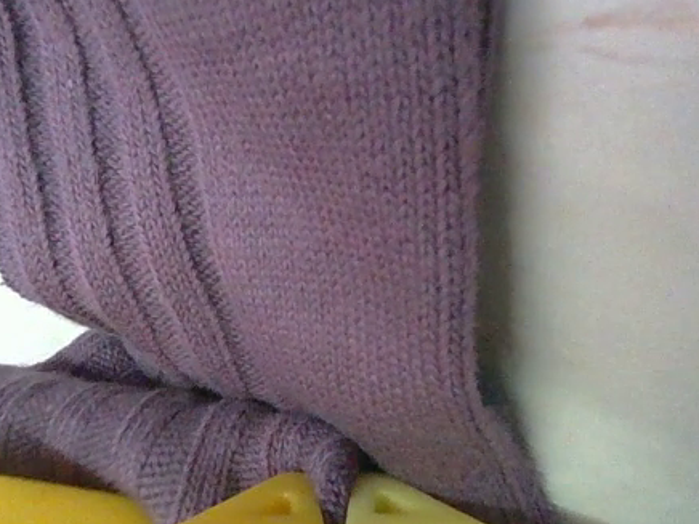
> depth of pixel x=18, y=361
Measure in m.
0.197
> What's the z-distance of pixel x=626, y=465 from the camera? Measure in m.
0.072
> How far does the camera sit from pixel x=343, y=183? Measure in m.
0.067
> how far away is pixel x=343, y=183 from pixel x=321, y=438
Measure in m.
0.039
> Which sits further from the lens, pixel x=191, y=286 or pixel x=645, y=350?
pixel x=191, y=286
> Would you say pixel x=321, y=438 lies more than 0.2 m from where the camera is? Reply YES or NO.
NO
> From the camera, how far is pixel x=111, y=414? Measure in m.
0.099
